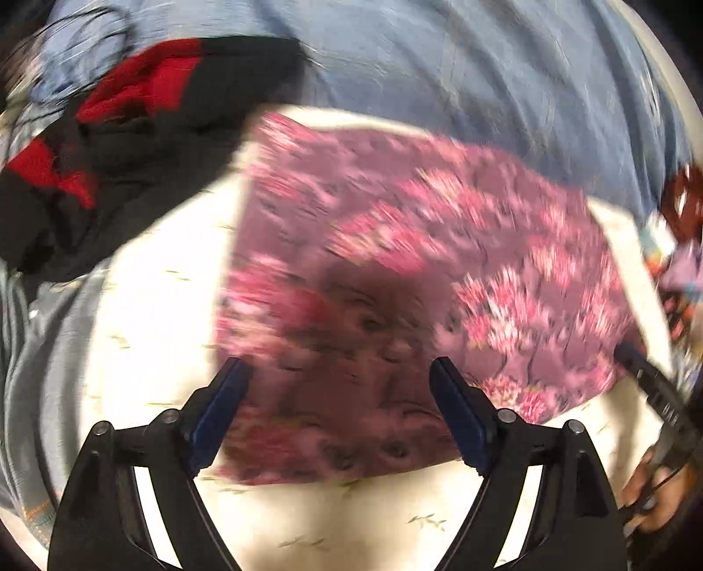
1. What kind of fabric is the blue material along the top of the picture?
Denim
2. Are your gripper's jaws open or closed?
Open
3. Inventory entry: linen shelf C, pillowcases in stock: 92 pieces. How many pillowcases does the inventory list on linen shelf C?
92 pieces
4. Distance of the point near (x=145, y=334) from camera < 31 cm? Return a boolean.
True
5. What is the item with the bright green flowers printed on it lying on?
The printed flowers are pink, not bright green, and the item is lying on a cream surface.
